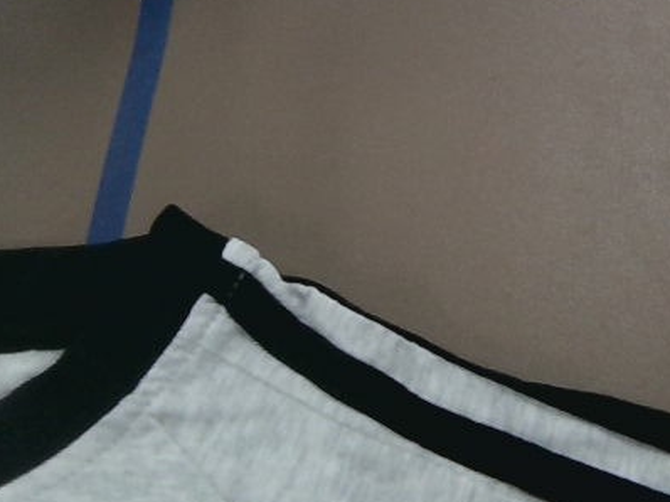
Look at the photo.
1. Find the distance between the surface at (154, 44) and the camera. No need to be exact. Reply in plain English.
From where the picture was taken, the surface at (154, 44) is about 0.25 m away.
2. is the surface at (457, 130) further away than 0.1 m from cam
yes
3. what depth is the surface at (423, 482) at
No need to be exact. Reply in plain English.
Relative to the camera, the surface at (423, 482) sits at a depth of 0.19 m.
